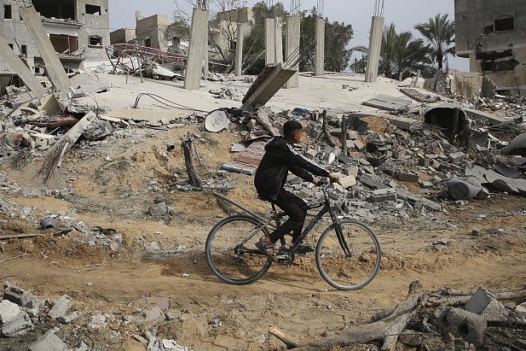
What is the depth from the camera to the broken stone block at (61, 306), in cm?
384.2
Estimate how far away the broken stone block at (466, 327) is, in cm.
324.8
